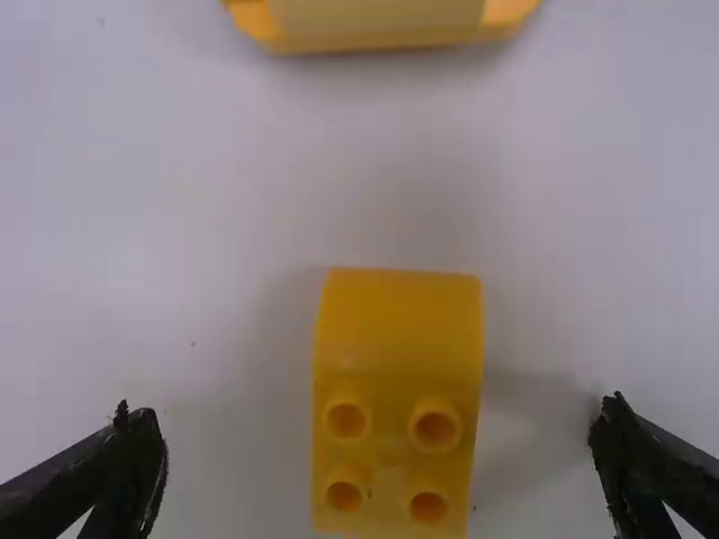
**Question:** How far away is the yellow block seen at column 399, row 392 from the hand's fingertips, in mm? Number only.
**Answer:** 21

